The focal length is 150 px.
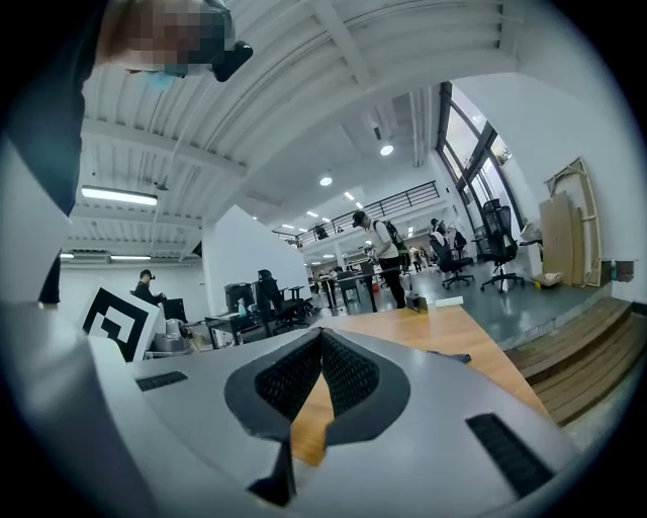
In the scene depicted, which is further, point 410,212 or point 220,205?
point 410,212

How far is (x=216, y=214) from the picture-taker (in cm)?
251.3

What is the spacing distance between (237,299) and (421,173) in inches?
311.52

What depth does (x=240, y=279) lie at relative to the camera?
10.869ft

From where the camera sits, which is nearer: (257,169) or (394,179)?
(257,169)

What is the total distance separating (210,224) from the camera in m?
2.84

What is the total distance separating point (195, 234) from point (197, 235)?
0.07 meters

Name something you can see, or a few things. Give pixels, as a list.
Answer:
- cloth (457,357)

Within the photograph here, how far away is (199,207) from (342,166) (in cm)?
578.5

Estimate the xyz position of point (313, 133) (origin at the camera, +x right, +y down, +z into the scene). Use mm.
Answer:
(-111, -1371, 1437)

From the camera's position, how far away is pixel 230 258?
322.5 centimetres

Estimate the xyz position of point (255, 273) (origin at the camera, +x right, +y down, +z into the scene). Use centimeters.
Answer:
(-181.6, 48.2, 382.7)

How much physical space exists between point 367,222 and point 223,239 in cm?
311.3

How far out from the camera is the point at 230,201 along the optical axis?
7.505ft

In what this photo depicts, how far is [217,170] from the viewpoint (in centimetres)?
164.1

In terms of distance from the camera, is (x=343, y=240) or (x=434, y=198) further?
(x=343, y=240)

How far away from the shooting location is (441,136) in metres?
3.51

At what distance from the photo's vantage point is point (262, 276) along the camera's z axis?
233.0 cm
